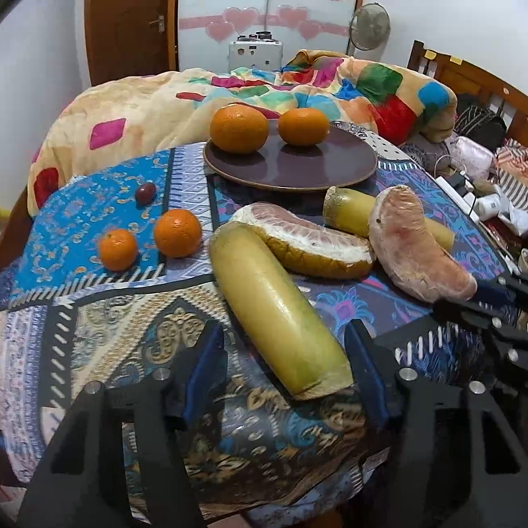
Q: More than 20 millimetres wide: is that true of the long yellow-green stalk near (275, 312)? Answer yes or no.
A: Yes.
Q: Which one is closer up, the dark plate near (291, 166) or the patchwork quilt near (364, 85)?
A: The dark plate.
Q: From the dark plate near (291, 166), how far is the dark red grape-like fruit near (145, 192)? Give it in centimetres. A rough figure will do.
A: 15 centimetres.
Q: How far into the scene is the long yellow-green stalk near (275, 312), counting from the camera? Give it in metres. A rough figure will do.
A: 0.12 metres.
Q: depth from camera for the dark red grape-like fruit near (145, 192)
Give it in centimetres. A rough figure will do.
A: 21 centimetres.
